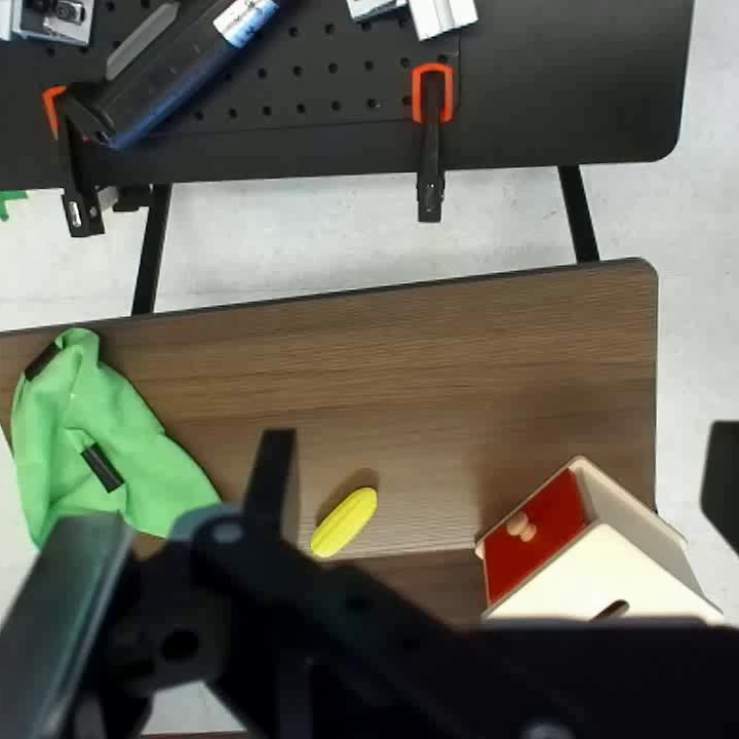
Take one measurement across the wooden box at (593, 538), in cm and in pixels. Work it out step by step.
Actual size ~ 17.8 cm
Opposite edges: (479, 537), (683, 539)
Apparent size = sqrt((683 - 479)**2 + (539 - 537)**2) = 204 px
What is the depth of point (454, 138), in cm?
56.6
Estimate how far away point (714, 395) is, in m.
1.357
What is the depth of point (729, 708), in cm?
8.2
